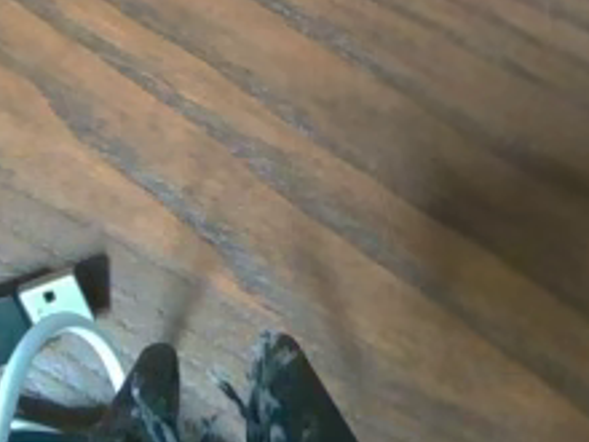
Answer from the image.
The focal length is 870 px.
### the camera and the point at (22, 30) more than 8 cm apart?
yes

### the camera and the point at (421, 121) less than 31 cm apart?
yes

### I want to know how far the point at (54, 368) is from the camera. Reply in plain English.
Relative to the camera, the point at (54, 368) sits at a depth of 17.9 cm.

### Between the point at (54, 368) and the point at (485, 282), how far is it? Reply in plain English.
distance from the point at (485, 282) to the point at (54, 368) is roughly 8.9 cm

